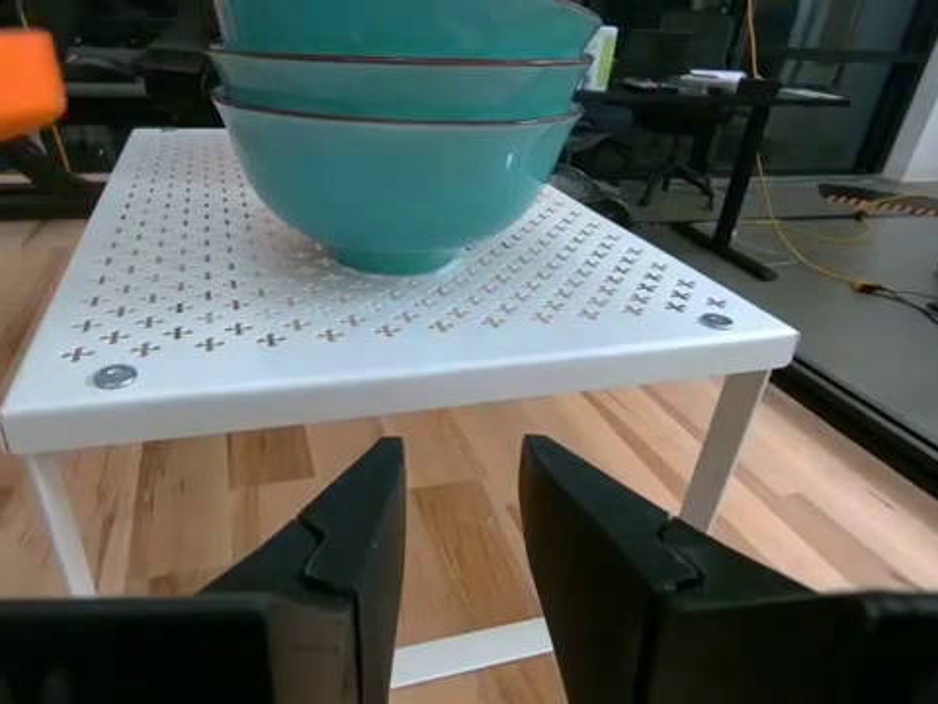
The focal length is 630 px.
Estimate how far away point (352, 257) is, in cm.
21.1
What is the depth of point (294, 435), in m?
0.362
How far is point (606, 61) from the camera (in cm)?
226.3
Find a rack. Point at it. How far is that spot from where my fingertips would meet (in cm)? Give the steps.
Where the fingertips would meet: at (471, 460), depth ≈ 10.9 cm
Rack: at (397, 321), depth ≈ 18.6 cm
Ahead = object depth - fingertip depth = 18.6 - 10.9 = 7.7 cm
Right of the fingertips ≈ -1.4 cm
Down from the fingertips ≈ -2.8 cm
Distance = sqrt(ahead^2 + right^2 + down^2) = sqrt(7.7^2 + (-1.4)^2 + (-2.8)^2) = 8.3 cm
